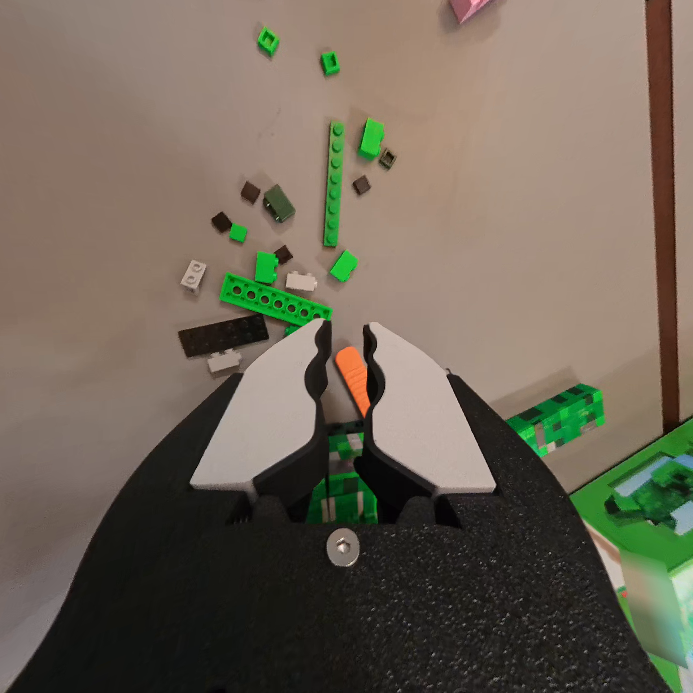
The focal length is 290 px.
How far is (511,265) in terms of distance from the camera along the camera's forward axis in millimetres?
206

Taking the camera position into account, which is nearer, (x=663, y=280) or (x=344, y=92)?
(x=344, y=92)

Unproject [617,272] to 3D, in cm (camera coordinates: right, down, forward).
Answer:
(21.1, -5.8, 22.7)

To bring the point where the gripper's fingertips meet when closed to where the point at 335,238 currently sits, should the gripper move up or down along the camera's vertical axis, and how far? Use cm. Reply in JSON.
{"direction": "up", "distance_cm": 5.4}

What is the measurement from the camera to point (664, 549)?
0.211m

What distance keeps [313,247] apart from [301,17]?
0.361 ft

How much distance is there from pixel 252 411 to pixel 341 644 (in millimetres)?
53

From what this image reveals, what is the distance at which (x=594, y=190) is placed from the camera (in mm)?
205

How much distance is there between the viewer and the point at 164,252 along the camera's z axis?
0.519 feet

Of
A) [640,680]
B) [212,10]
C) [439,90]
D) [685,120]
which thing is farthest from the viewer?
[685,120]

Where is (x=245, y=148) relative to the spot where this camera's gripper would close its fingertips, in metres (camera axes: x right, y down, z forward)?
(-0.054, -0.096, 0.012)

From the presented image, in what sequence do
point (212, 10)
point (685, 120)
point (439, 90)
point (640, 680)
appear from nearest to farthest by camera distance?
1. point (640, 680)
2. point (212, 10)
3. point (439, 90)
4. point (685, 120)

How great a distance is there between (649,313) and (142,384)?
38.4 centimetres

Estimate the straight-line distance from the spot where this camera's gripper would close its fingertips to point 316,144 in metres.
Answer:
0.105

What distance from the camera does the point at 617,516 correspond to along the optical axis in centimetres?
24.1

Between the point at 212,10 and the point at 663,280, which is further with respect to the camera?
the point at 663,280

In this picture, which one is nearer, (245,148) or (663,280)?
(245,148)

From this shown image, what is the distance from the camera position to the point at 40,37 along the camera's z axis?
0.128 metres

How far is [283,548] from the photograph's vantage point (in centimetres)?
4.9

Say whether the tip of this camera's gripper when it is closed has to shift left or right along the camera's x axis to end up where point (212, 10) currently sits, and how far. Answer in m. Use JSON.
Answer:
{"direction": "left", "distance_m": 0.064}

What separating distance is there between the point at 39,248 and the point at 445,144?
228 millimetres

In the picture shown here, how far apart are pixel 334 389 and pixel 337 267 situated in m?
0.081

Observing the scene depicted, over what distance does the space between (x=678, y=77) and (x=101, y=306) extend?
396 mm

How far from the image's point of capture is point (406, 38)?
15.9 cm

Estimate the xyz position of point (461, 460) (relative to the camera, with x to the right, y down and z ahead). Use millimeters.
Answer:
(27, 27, 68)

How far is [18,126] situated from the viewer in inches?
5.26

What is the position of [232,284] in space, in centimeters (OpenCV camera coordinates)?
(-6.5, -3.6, 16.7)
